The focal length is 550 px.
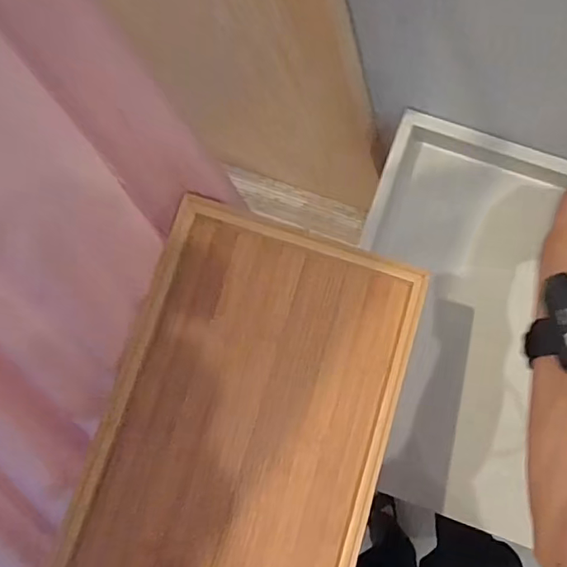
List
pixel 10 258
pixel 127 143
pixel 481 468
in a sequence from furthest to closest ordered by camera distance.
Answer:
pixel 481 468
pixel 127 143
pixel 10 258

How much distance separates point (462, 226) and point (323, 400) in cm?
29.1

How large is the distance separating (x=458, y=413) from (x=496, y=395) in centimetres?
5.0

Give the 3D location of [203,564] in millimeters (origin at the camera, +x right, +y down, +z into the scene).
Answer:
(-64, 223, 417)

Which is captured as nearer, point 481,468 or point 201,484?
point 201,484

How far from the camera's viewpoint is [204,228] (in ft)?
1.671

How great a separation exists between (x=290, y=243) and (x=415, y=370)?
241 millimetres

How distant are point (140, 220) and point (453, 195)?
1.181ft

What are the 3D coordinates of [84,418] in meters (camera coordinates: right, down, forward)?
(-0.154, 0.110, 0.452)

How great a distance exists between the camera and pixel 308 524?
430 mm

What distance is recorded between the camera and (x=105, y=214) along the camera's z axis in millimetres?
408

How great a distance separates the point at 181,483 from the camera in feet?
1.452

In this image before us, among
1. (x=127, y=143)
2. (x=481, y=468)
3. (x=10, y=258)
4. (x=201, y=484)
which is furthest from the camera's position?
(x=481, y=468)

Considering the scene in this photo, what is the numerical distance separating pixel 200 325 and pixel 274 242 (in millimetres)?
99

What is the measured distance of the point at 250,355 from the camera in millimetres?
479

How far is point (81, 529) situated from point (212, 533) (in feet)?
0.317

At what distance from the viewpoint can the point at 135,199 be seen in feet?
1.438

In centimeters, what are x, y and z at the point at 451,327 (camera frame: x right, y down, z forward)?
(20.1, 5.3, 62.8)

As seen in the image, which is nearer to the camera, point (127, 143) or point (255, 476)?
point (127, 143)

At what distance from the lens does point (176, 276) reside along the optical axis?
1.615ft

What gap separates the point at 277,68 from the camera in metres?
0.621

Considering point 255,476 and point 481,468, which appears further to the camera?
point 481,468

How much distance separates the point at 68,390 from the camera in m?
0.437
